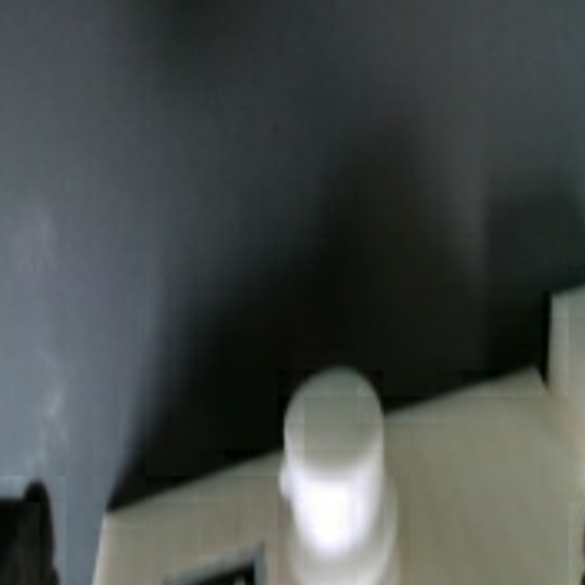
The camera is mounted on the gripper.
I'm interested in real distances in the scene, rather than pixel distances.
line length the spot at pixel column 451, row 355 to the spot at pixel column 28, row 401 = 11.0 cm
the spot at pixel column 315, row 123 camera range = 12.1 cm
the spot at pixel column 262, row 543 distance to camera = 12.8 cm
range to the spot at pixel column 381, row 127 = 12.3 cm
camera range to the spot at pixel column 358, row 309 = 13.5 cm
